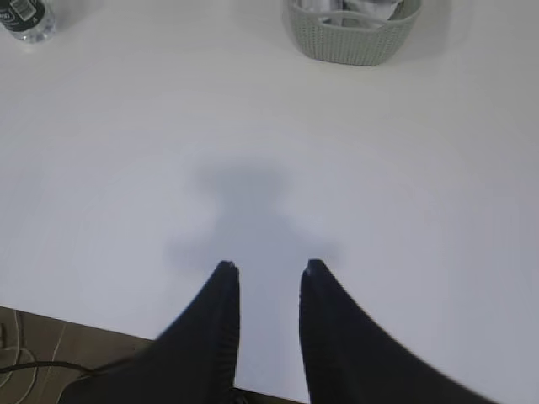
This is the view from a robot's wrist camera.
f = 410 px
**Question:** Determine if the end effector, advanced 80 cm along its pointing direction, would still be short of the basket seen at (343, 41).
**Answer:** no

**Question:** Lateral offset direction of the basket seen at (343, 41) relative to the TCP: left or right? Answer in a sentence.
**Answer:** To reach the basket seen at (343, 41), the hand has to go right.

